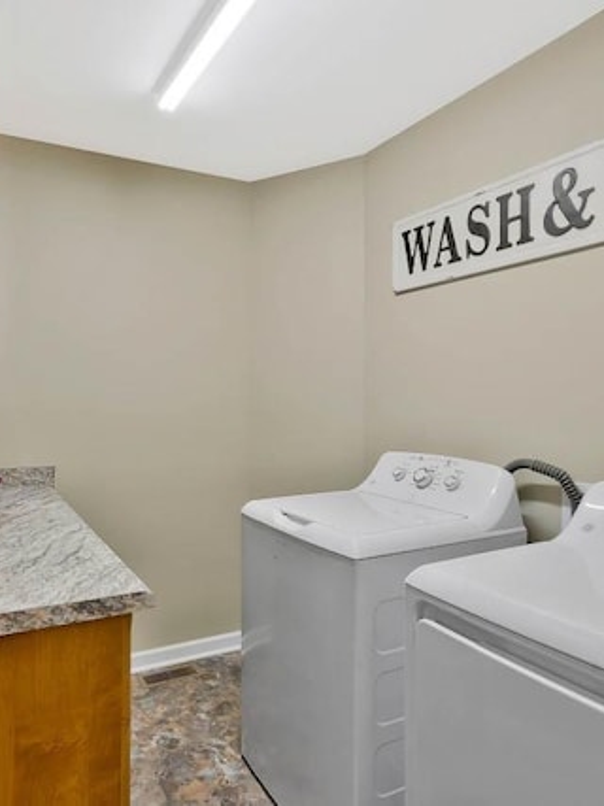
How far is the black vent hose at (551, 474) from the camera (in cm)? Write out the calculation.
Endpoints: (508, 462), (577, 509)
True size ≈ 24.5 cm
Size in pixels = sqrt((577 - 508)^2 + (509 - 462)^2) = 83 px
Focal length ≈ 560 px
Depth = focal length * true size / size in pixels = 560 * 24.5 / 83 = 165.3 cm
